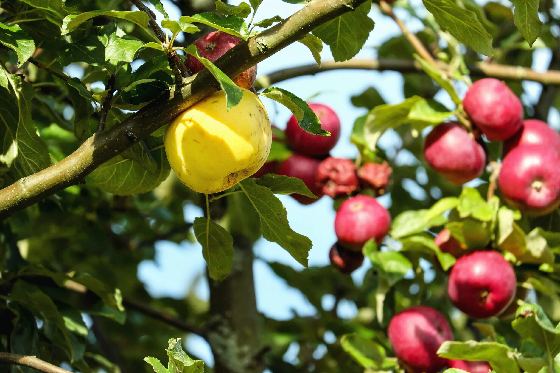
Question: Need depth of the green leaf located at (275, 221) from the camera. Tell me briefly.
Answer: Estimated at 67 cm.

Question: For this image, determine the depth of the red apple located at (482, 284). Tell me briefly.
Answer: Close to 82 cm.

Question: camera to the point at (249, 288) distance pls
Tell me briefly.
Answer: Estimated at 98 cm.

